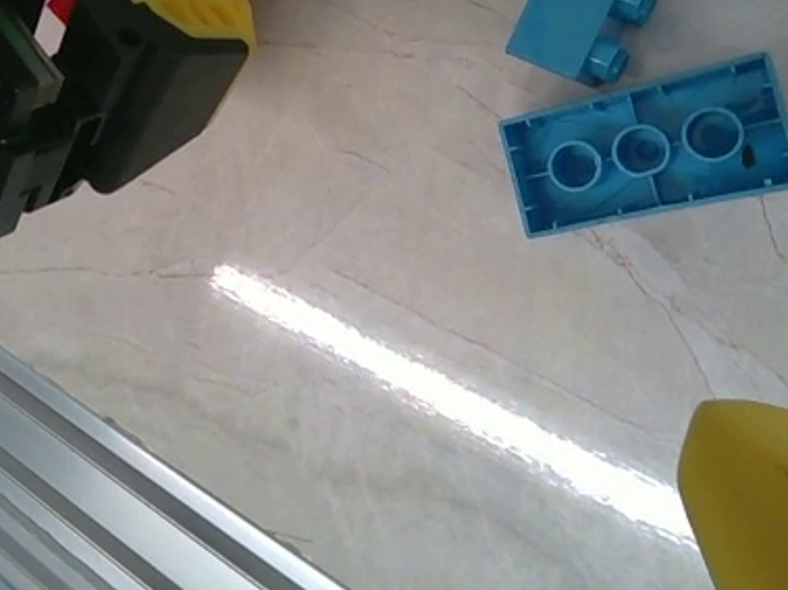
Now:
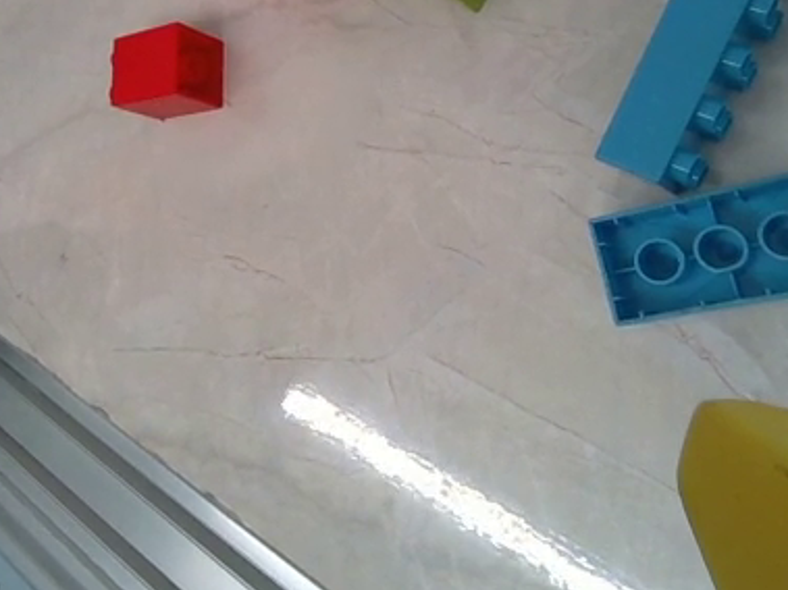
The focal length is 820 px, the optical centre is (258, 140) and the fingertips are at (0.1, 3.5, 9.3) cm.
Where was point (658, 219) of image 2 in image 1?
[573, 117]
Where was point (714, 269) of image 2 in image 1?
[633, 173]
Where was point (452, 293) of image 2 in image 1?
[354, 202]
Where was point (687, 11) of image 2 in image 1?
out of view
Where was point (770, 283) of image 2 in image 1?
[692, 186]
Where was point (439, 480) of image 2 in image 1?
[345, 396]
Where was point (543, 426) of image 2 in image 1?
[452, 340]
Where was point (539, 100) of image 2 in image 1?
out of view
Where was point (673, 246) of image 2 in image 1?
[589, 149]
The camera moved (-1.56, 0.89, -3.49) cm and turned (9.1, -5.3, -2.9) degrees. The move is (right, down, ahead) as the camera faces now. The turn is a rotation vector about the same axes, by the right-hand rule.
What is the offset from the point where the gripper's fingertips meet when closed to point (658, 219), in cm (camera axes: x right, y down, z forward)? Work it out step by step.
Match in image 1: (573, 117)
Lens distortion: small
With the camera's turn undone = (573, 117) rotated by (-9.1, 5.3, 2.9) degrees = (665, 269)
Shift in y = 269 - 219 = 50 px
Pixels from centre = 269 - 140 = 129 px
Depth = (focal length * move down - pixels from centre * move ahead) / shift = (820 * 0.89 - 129 * (-3.49)) / 50 = (729.8 - (-450.21)) / 50 = 1180.01 / 50 = 23.6 cm
Right of the camera = (x - centre x) * depth / focal length = (658 - 258) * 23.6 / 820 = 11.5 cm
Down from the camera = (y - centre y) * depth / focal length = (219 - 140) * 23.6 / 820 = 2.3 cm
Offset = (right, down, depth) - fingertips = (11.5, 2.3, 23.6) - (0.1, 3.5, 9.3) = (11.4, -1.2, 14.3) cm
Between the fingers? no
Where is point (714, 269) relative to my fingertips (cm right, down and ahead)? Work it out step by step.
Match in image 1: (633, 173)
Lens distortion: small
With the camera's turn undone = (633, 173) rotated by (-9.1, 5.3, 2.9) degrees = (733, 333)
Shift in y = 333 - 269 = 64 px
Pixels from centre = 333 - 140 = 193 px
Depth = (focal length * move down - pixels from centre * move ahead) / shift = (820 * 0.89 - 193 * (-3.49)) / 64 = (729.8 - (-673.57)) / 64 = 1403.37 / 64 = 21.9 cm
Right of the camera = (x - centre x) * depth / focal length = (714 - 258) * 21.9 / 820 = 12.2 cm
Down from the camera = (y - centre y) * depth / focal length = (269 - 140) * 21.9 / 820 = 3.4 cm
Offset = (right, down, depth) - fingertips = (12.2, 3.4, 21.9) - (0.1, 3.5, 9.3) = (12.1, -0.1, 12.6) cm
Between the fingers? no
